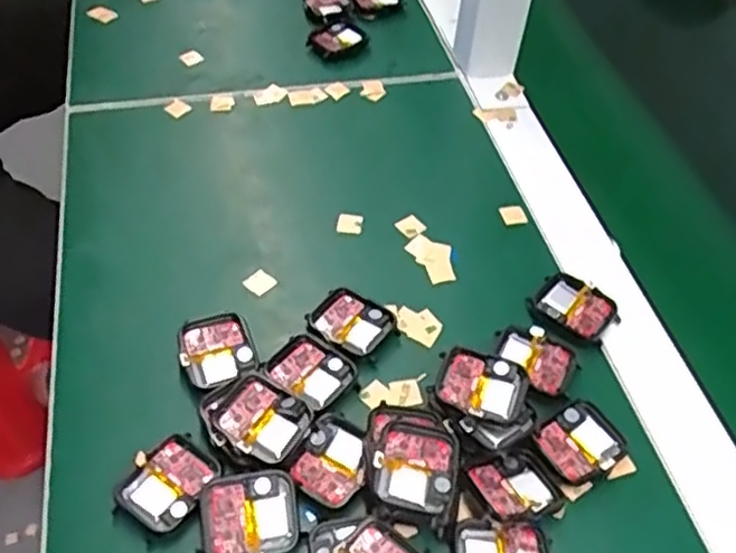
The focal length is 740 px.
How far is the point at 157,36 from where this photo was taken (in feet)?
2.104

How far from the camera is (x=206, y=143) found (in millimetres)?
521

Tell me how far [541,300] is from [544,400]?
0.240 feet

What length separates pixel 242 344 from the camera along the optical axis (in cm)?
39.9

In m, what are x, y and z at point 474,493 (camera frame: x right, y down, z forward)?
(0.051, 0.103, 0.353)

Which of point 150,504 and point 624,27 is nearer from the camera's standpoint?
point 150,504

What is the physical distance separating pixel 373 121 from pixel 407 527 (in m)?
0.311

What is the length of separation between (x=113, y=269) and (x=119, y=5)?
309 millimetres

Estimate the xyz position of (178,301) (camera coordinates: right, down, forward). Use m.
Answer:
(-0.109, 0.015, 0.427)

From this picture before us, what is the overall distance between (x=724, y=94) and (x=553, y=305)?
103.8 centimetres

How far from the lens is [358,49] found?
600 mm

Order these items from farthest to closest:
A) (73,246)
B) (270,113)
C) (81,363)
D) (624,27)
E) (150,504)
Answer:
(624,27) → (270,113) → (73,246) → (81,363) → (150,504)

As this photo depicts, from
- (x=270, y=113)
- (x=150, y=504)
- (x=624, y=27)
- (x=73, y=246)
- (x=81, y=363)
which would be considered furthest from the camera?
(x=624, y=27)

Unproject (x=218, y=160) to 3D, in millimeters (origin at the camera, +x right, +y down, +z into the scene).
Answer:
(-102, -79, 506)

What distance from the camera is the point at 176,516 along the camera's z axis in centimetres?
34.0

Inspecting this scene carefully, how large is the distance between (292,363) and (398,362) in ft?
0.192

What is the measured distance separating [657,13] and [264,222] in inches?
44.77

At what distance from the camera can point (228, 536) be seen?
331mm

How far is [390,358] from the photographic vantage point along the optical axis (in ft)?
1.334

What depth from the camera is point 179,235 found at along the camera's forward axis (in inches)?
18.25

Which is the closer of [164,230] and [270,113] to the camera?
[164,230]

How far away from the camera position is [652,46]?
1307mm

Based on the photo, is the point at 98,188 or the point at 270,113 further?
the point at 270,113
